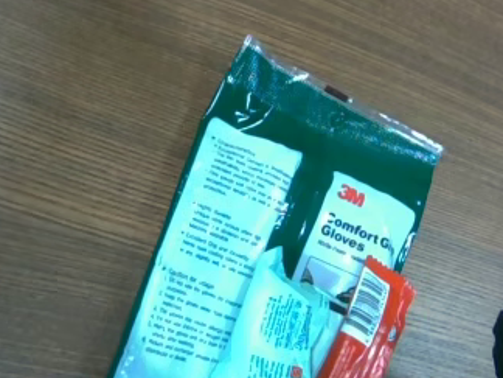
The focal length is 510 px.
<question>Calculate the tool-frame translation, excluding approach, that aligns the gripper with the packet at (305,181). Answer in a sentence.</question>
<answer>To center the packet at (305,181) on the tool axis, the gripper moves 3.8cm to the right and 5.5cm down.</answer>
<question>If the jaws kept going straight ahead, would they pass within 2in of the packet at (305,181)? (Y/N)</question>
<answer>N.</answer>
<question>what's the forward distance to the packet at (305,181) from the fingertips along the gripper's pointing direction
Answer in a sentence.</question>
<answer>The packet at (305,181) lies ahead of the gripper tips, along the gripper axis, by 15.8cm.</answer>
